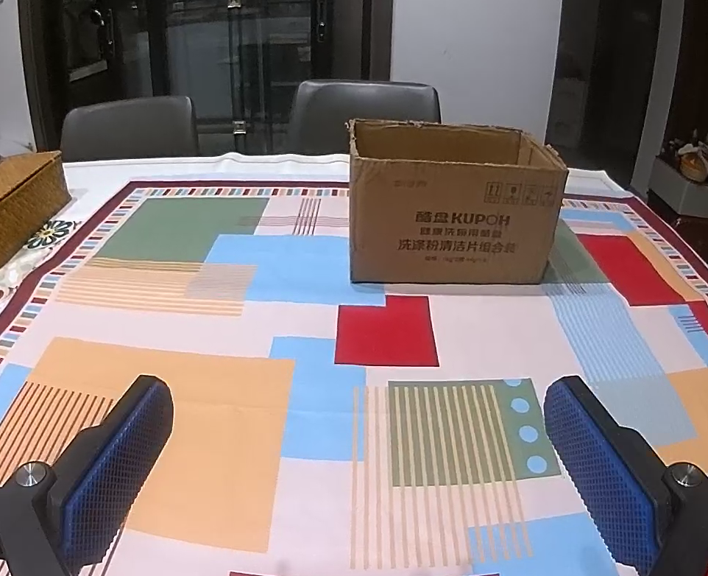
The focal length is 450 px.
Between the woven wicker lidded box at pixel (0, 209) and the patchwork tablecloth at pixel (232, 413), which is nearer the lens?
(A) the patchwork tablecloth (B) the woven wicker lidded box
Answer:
A
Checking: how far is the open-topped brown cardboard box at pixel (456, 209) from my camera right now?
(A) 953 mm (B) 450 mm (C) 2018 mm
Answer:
B
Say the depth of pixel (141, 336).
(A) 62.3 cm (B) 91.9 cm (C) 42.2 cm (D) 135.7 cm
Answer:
C
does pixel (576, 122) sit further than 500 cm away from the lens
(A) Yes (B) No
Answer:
B
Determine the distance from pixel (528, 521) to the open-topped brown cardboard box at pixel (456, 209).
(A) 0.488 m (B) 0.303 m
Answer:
B
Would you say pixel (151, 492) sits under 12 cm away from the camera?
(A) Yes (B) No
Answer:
B
